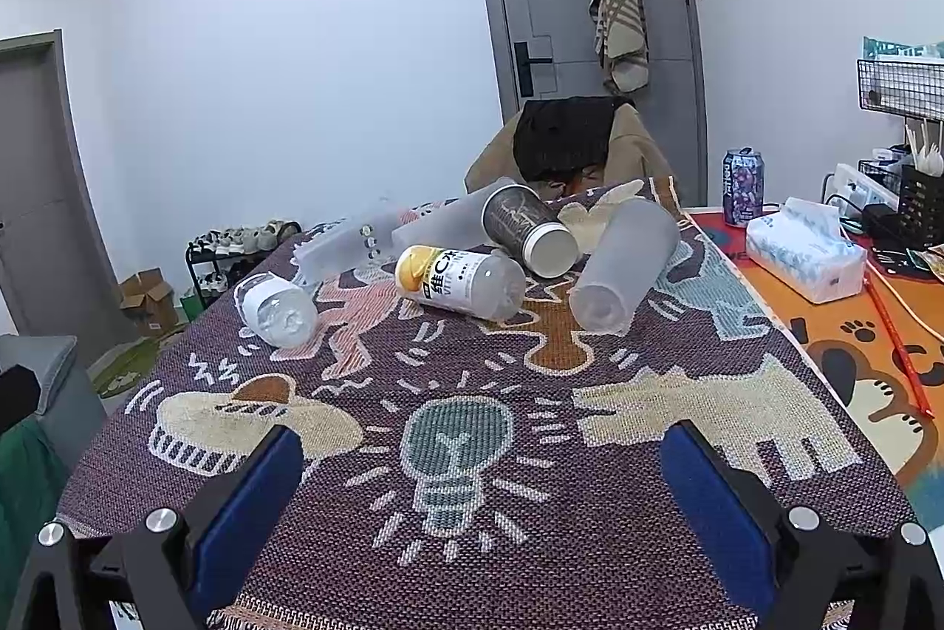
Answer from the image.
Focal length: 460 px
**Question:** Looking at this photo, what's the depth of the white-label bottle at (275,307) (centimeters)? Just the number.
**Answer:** 43.6

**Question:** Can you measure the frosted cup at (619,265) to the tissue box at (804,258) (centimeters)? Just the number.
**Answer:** 21.5

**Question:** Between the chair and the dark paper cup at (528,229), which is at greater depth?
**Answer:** chair

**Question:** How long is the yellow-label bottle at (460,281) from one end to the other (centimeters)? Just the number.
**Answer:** 13.9

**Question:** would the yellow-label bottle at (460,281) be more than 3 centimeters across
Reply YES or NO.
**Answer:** YES

